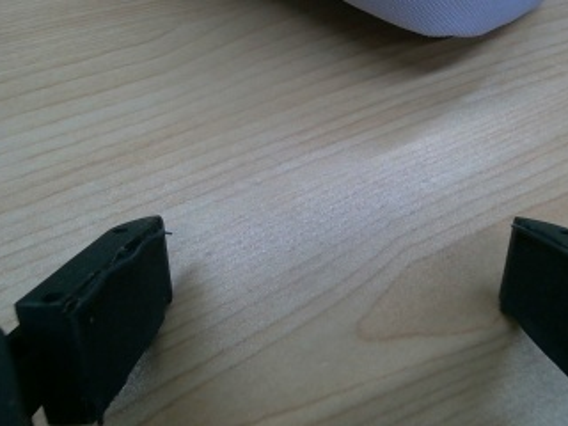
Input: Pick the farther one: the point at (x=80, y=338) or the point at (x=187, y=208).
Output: the point at (x=187, y=208)
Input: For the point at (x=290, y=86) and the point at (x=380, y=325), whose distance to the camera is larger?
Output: the point at (x=290, y=86)
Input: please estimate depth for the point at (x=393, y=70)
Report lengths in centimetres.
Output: around 13.9 centimetres
